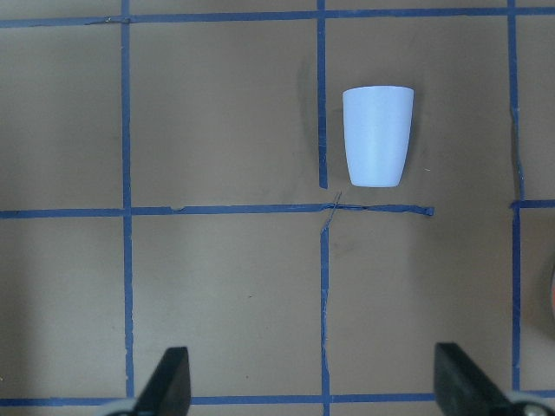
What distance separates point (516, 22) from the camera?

~49.7 centimeters.

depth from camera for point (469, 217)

~50.1 centimeters.

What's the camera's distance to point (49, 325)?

~50.5 centimeters.

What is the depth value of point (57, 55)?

~50.0 centimeters.

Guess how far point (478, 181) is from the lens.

~50.0 centimeters.

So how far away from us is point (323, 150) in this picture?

~50.2 centimeters.

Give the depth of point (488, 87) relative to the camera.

~49.9 centimeters.

